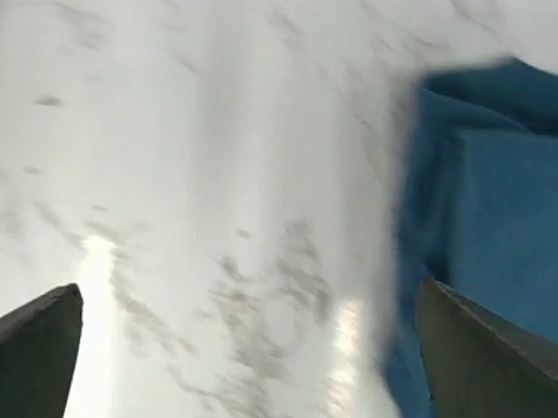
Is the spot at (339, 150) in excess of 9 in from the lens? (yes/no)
Yes.
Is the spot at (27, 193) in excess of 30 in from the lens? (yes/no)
No.
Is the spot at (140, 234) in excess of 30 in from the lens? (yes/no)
No.
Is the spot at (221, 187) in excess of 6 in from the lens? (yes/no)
Yes.
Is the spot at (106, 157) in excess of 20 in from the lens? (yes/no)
No.
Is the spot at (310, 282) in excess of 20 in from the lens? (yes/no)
No.
